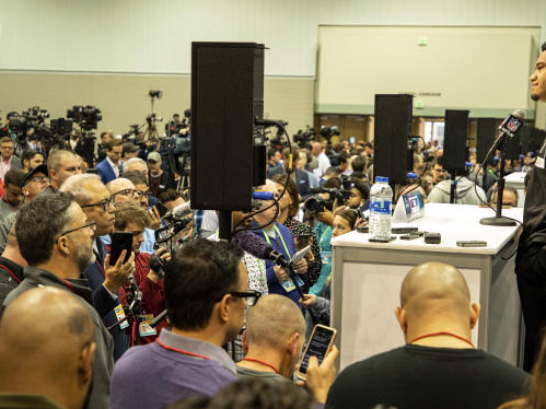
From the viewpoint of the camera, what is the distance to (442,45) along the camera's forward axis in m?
17.3

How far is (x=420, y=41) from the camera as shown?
1736cm

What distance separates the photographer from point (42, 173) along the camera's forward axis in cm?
554

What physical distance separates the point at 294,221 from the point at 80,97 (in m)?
14.9

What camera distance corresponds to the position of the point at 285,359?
242 centimetres

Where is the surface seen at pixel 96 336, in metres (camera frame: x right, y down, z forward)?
(-0.53, 0.40, 2.60)

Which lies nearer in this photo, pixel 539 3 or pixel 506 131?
pixel 506 131

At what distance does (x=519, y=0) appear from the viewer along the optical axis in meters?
16.8

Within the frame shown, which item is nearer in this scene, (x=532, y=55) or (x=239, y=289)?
(x=239, y=289)

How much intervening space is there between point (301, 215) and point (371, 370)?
5680 millimetres

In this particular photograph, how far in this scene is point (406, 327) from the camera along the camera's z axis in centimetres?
205

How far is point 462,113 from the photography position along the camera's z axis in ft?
25.3

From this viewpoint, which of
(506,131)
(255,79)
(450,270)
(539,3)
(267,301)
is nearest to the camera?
(450,270)

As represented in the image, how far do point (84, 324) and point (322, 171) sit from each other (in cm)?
1155

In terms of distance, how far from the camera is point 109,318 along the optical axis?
11.0ft

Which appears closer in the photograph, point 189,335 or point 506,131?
point 189,335

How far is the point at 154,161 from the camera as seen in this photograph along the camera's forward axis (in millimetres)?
8933

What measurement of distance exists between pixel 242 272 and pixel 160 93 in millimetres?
13874

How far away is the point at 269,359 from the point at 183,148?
644 cm

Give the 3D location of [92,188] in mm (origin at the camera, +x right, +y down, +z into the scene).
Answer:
(-796, -69, 3858)

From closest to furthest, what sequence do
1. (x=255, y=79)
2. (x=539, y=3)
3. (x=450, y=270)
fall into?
(x=450, y=270)
(x=255, y=79)
(x=539, y=3)

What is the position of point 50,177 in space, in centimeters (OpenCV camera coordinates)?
(-147, -18, 582)

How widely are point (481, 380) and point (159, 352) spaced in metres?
0.84
